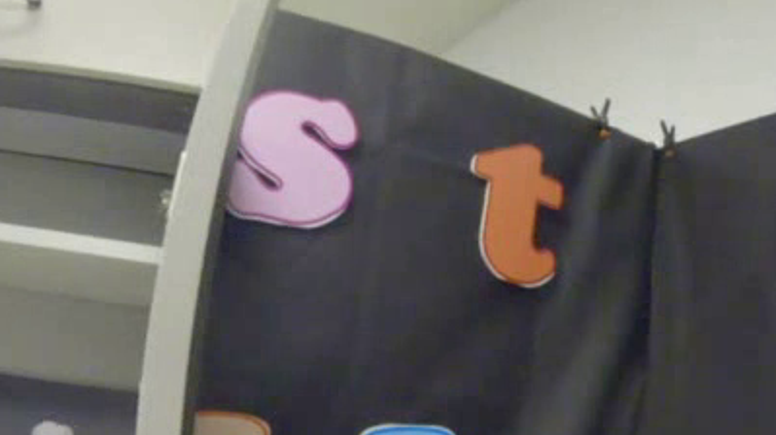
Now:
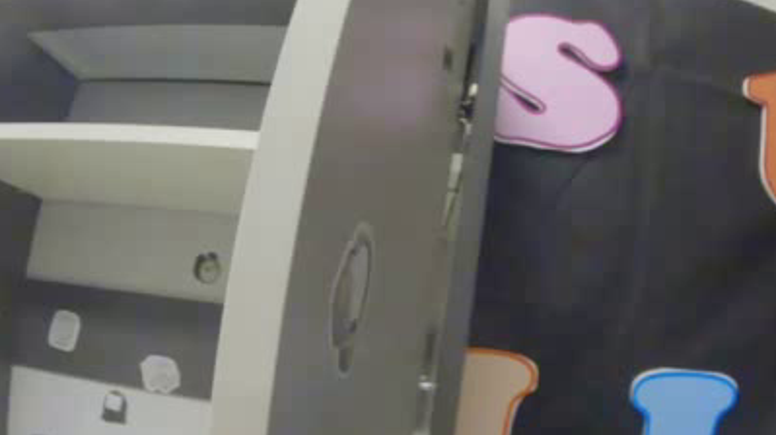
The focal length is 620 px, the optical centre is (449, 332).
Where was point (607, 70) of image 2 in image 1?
[344, 148]
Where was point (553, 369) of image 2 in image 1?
[284, 428]
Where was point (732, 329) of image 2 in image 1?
[450, 387]
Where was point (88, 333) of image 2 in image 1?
out of view
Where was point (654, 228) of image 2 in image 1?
[375, 297]
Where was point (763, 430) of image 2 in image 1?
out of view
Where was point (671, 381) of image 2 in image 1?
out of view
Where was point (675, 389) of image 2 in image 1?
out of view
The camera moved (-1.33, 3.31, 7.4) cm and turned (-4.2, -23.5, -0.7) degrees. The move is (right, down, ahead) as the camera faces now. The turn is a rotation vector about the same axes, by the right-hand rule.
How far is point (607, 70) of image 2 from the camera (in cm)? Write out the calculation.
Same point in image 1: (344, 148)
Lens distortion: too large to triangulate
Estimated depth ≈ 75.2 cm
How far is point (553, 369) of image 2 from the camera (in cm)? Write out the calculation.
Same point in image 1: (284, 428)
Lens distortion: too large to triangulate
Estimated depth ≈ 74.6 cm
